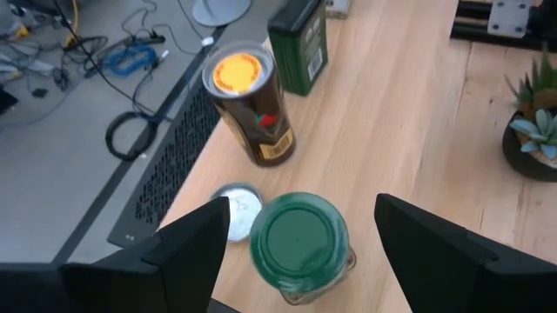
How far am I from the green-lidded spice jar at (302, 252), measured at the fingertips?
~0.025 m

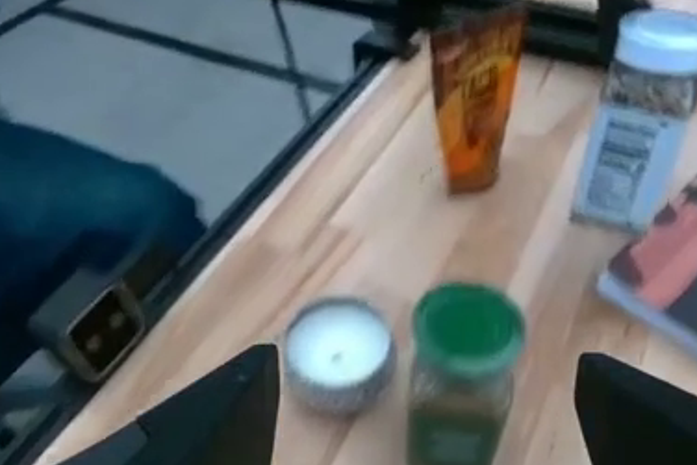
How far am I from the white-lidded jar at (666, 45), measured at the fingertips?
~0.223 m

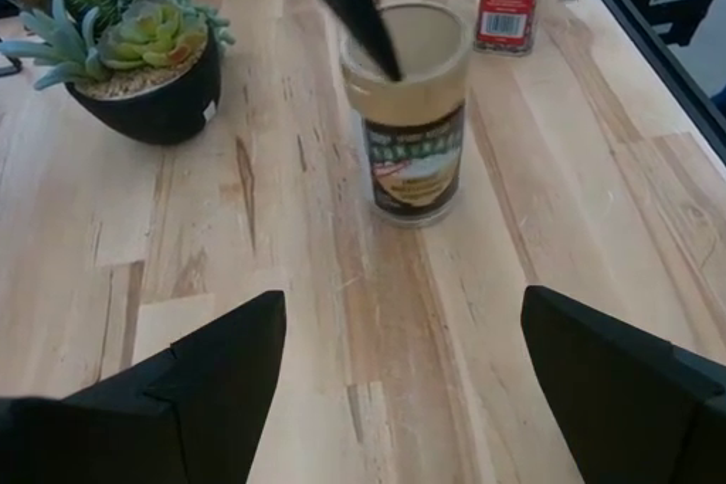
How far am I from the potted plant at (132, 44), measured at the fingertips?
~0.265 m

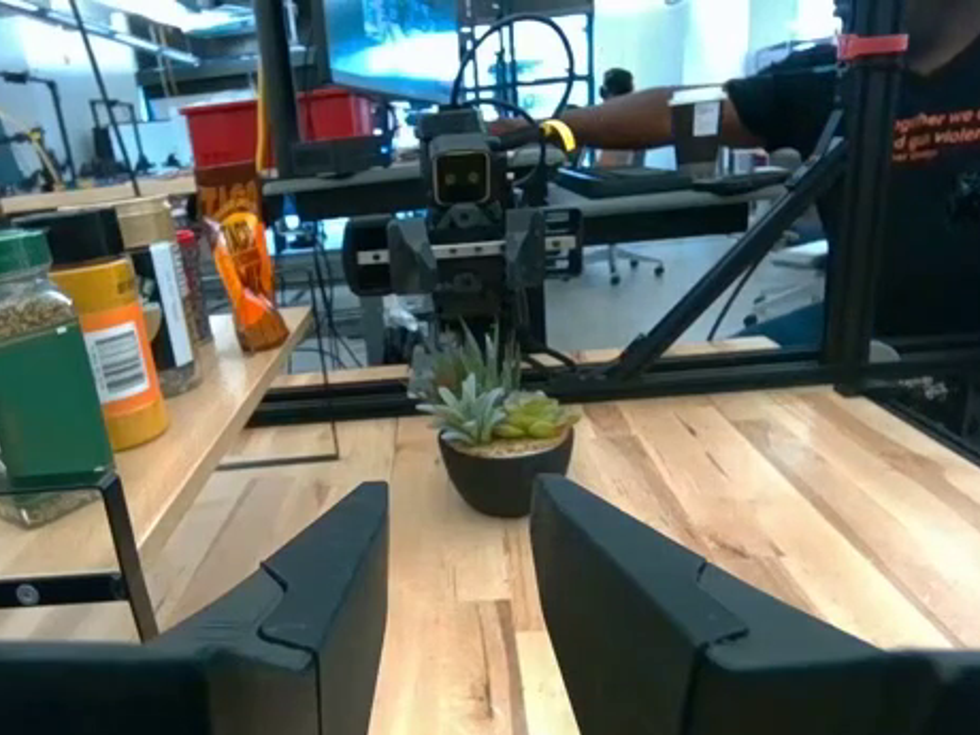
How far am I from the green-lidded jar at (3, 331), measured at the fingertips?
~0.204 m

